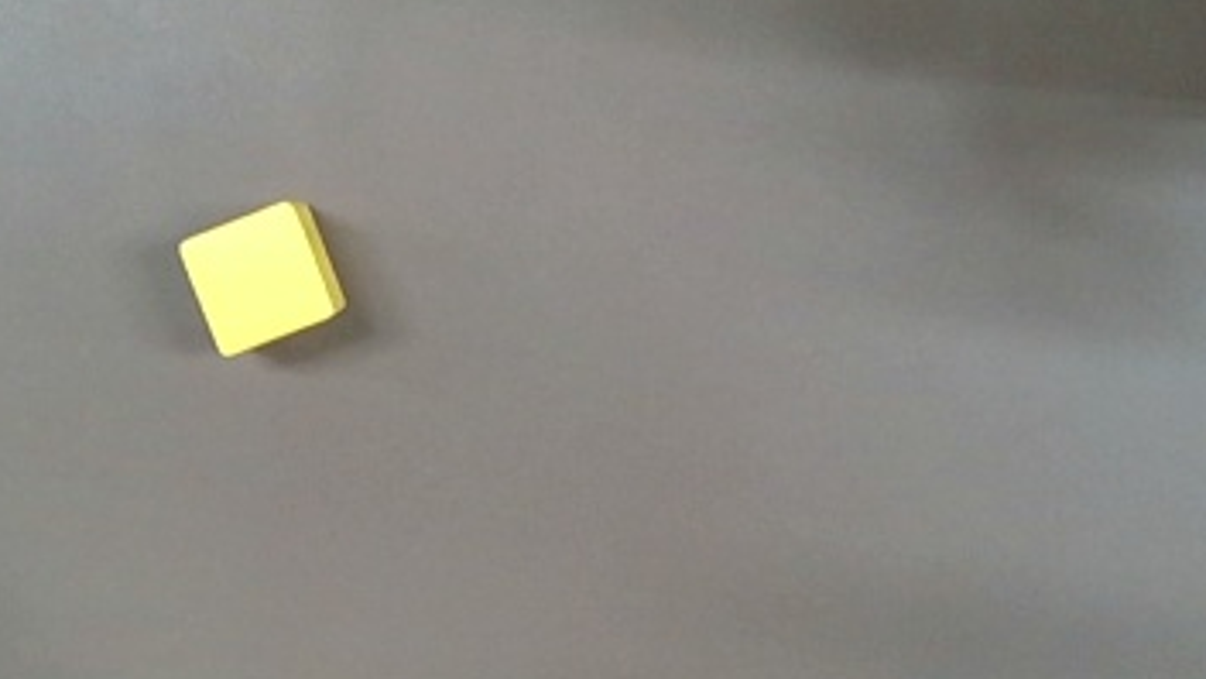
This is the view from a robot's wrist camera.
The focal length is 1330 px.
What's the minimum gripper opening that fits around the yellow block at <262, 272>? About 5.5 cm
